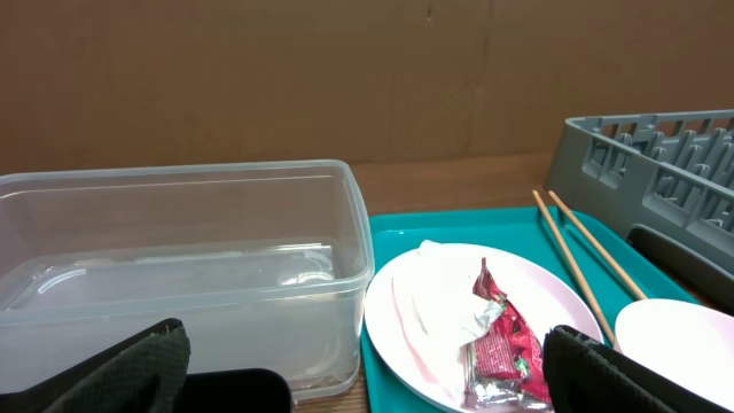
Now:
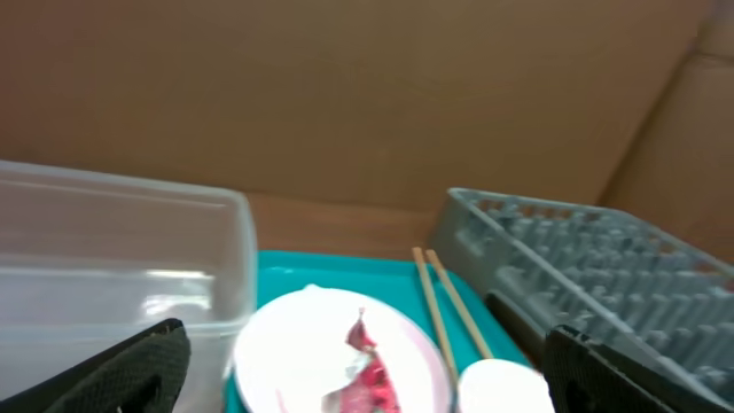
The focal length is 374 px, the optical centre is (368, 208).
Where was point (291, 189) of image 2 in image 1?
[390, 154]
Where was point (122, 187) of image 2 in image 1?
[238, 173]
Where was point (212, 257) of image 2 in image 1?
[326, 227]
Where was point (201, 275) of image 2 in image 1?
[319, 246]
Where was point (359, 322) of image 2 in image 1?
[484, 272]
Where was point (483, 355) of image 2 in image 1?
[636, 295]
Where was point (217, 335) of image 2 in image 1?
[342, 292]
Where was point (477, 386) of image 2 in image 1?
[634, 328]
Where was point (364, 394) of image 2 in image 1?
[502, 343]
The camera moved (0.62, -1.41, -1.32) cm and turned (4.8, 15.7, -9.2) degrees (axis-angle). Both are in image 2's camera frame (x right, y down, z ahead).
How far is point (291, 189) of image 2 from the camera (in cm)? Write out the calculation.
Match in image 1: (390, 154)
Lens distortion: small
Without the rotation = (390, 154) rotated by (-4.8, -15.7, 9.2) degrees = (293, 181)
Disparity in y = 181 − 189 = -8 px, too small to triangulate
Depth by eye ≈ 64.1 cm
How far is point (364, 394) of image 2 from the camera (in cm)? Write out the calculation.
Match in image 1: (502, 343)
Lens distortion: small
Without the rotation = (502, 343) rotated by (-4.8, -15.7, 9.2) degrees = (372, 383)
Disparity in y = 383 − 394 = -11 px
Pixels from centre = 383 − 208 = 175 px
Depth = (focal length × move down − pixels from centre × move ahead) ÷ disparity = (374 × (-1.41) − 175 × (-1.32)) ÷ (-11) = (-527.34 − (-231)) ÷ (-11) = -296.34 ÷ (-11) = 26.9 cm
